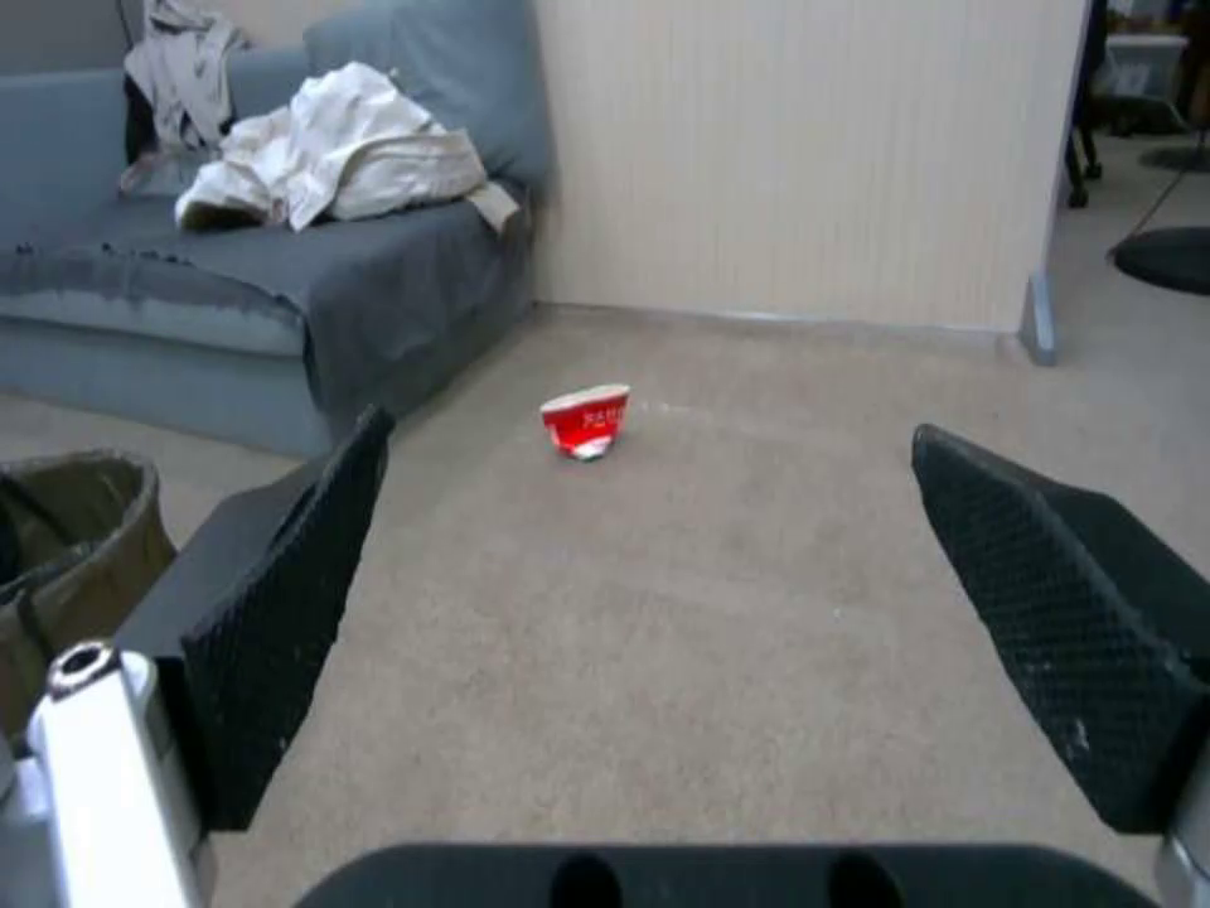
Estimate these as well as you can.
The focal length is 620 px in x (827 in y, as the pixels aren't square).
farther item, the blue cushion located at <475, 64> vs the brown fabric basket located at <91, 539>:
blue cushion
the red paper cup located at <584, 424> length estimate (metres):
0.132
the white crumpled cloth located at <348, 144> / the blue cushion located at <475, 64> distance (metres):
0.348
